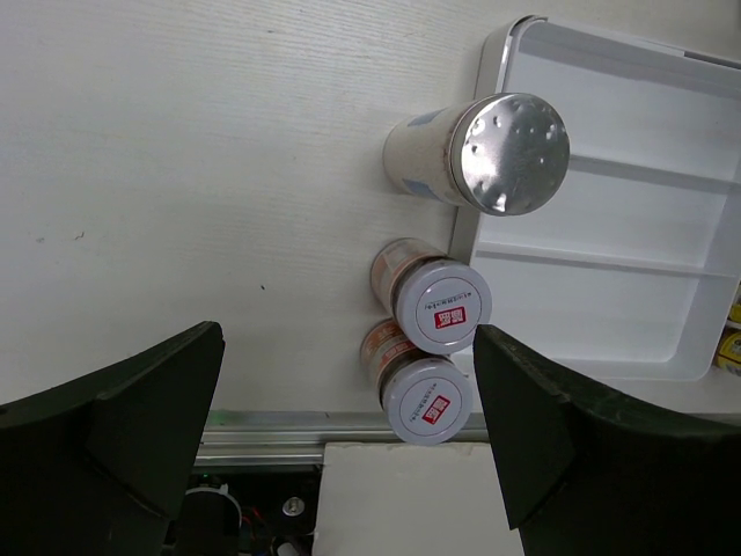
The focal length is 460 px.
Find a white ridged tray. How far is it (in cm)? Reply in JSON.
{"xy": [616, 278], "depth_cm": 41.5}
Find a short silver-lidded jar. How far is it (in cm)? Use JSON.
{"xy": [492, 153], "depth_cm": 21.2}
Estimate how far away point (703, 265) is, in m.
0.432
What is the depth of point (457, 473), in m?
0.438
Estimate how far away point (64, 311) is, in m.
0.335
